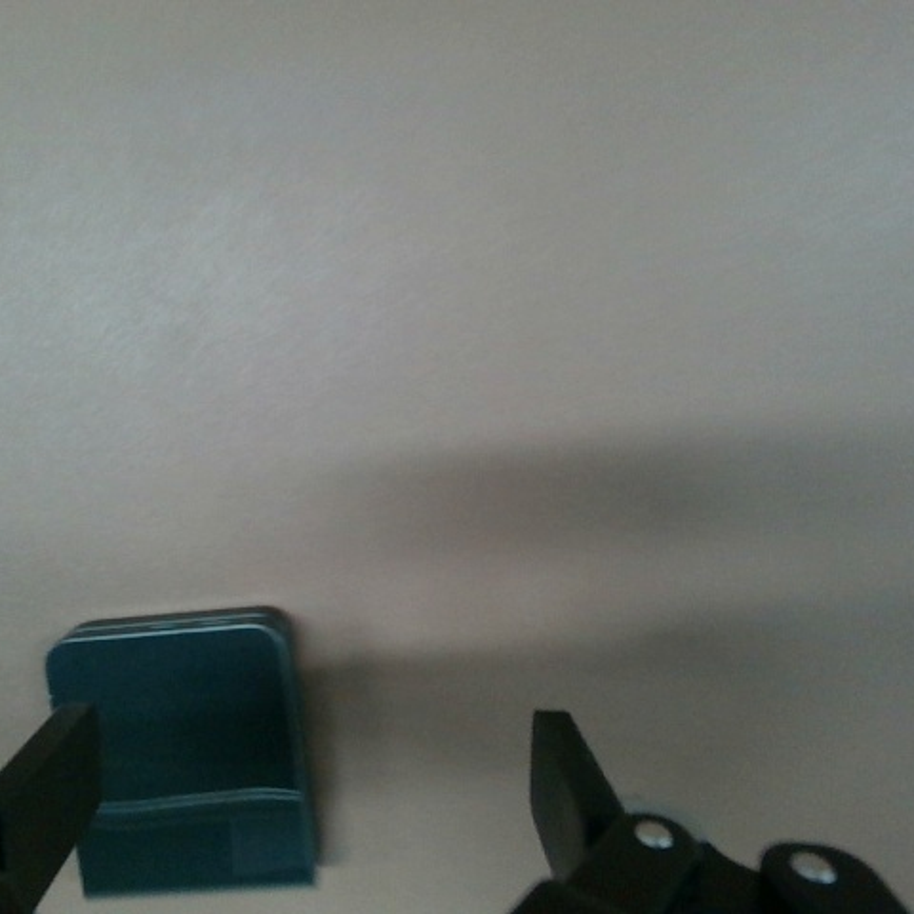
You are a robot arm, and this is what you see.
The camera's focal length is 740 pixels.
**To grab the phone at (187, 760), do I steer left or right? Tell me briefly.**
My answer: left.

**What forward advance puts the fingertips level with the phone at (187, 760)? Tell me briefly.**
About 1.8 inches, forward only.

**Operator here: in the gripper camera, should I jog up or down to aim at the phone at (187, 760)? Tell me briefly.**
Move the hand down.

